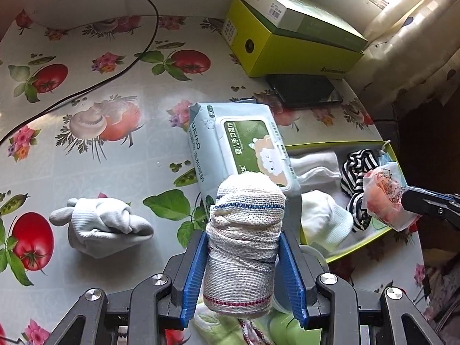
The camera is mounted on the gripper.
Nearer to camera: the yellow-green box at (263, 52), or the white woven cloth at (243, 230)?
The white woven cloth.
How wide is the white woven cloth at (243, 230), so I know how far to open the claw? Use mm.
36mm.
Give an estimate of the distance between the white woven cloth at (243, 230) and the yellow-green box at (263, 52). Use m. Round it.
0.31m.
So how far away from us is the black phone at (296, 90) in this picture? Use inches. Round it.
15in.
